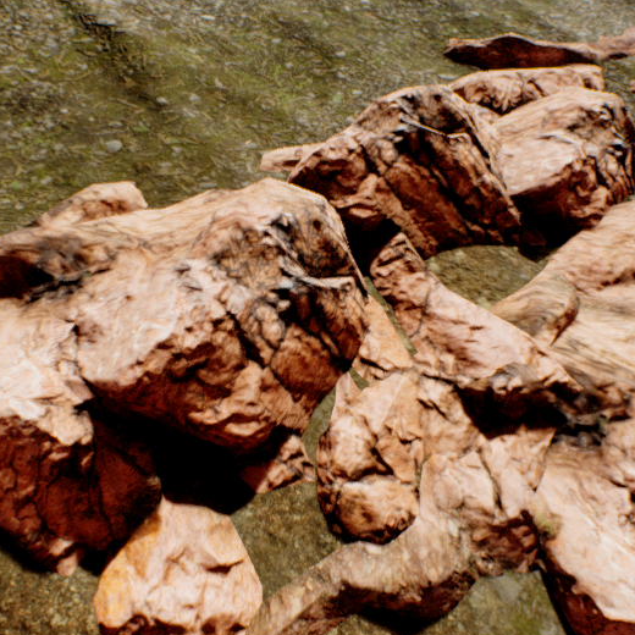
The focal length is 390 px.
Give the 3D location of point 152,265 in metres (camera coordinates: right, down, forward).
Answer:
(-8.84, -2.76, 20.45)

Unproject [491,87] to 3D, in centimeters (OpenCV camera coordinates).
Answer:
(1647, -2192, 3798)

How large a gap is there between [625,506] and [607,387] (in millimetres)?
5572

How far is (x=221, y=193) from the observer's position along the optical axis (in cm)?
2798

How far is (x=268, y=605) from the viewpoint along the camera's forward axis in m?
15.7

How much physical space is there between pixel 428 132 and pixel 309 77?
61.7 feet

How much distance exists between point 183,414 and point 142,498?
150 inches

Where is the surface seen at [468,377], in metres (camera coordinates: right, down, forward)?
(8.10, 3.27, 21.47)

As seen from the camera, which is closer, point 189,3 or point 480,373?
point 480,373

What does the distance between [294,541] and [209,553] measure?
371 centimetres

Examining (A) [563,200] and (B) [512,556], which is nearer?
(B) [512,556]

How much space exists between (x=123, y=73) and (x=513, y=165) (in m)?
33.6

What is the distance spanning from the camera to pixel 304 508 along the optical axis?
59.0ft

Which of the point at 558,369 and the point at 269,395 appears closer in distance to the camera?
the point at 269,395

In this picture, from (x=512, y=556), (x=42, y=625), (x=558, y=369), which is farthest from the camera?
(x=558, y=369)

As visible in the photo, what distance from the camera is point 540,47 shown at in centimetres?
4497

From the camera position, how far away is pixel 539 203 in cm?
2982

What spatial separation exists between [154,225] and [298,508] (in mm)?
17980

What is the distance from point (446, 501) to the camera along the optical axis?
1849 cm

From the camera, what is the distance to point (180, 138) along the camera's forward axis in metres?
30.5

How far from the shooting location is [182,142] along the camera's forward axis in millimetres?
30362

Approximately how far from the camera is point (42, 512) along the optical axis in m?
15.0

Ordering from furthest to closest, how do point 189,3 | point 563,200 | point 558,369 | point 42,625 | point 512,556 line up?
point 189,3
point 563,200
point 558,369
point 512,556
point 42,625
